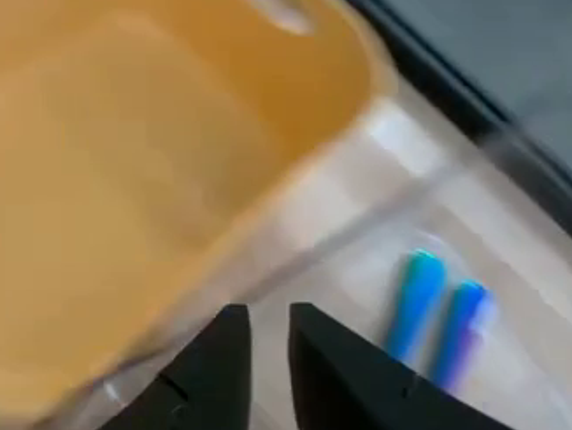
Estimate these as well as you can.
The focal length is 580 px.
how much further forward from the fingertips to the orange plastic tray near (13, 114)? about 16.1 cm
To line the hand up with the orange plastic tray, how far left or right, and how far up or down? 10.5 cm left, 1.9 cm up
